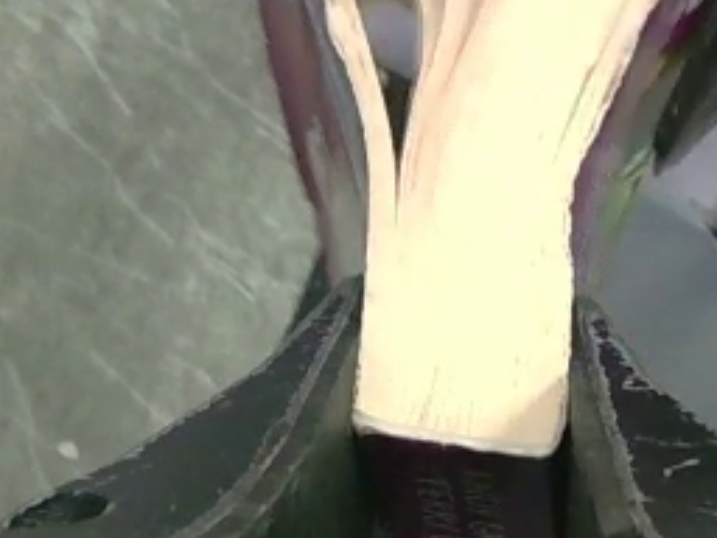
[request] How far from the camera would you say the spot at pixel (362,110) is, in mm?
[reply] 148 millimeters
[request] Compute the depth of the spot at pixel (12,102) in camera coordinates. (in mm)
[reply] 662 millimeters
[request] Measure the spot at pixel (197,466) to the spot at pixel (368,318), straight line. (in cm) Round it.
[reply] 4 centimeters
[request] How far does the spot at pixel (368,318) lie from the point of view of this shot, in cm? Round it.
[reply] 13 centimeters
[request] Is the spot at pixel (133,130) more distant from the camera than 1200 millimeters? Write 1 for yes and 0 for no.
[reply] 0
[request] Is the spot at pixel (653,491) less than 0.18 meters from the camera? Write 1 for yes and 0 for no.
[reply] 1
